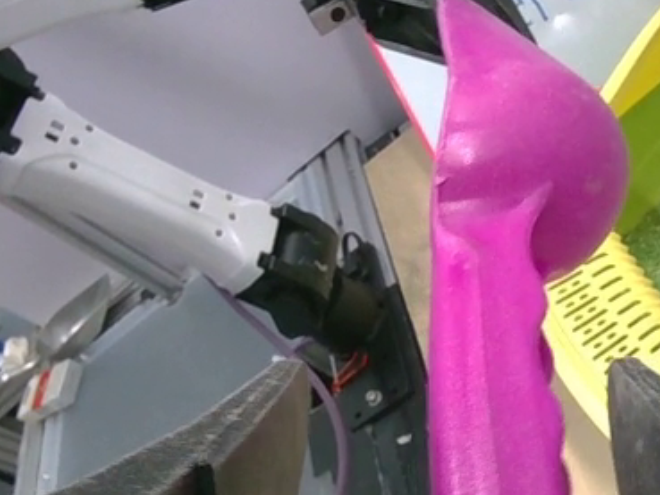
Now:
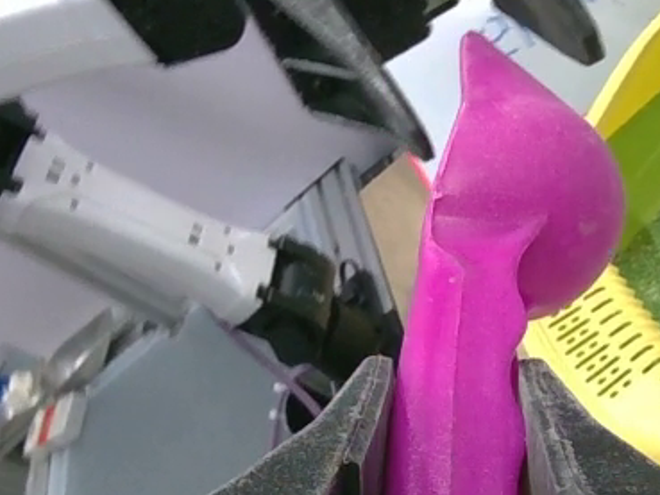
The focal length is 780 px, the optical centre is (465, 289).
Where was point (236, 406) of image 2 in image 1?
[234, 377]
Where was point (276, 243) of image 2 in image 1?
[279, 211]
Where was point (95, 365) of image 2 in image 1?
[92, 331]
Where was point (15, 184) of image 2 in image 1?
[13, 144]
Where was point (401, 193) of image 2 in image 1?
[406, 167]
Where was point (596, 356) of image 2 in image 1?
[604, 334]
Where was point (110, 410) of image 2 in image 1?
[105, 377]
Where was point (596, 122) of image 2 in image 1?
[610, 97]
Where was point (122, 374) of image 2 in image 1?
[119, 341]
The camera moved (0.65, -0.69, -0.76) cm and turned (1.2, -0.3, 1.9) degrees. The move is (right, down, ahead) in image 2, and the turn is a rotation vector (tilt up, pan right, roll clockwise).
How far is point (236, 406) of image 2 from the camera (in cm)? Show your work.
Same point in image 1: (234, 377)
Lens distortion: small
Without the rotation = (234, 377) rotated by (-1.2, 0.3, -1.9) degrees = (241, 401)
Disparity in x = 241 - 236 = 5 px, too small to triangulate
Estimated depth ~ 82.3 cm
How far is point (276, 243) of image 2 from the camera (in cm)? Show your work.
Same point in image 1: (279, 211)
Lens distortion: small
Without the rotation = (279, 211) rotated by (-1.2, 0.3, -1.9) degrees = (281, 234)
Disparity in y = 234 - 243 = -9 px, too small to triangulate
Estimated depth ~ 64.0 cm
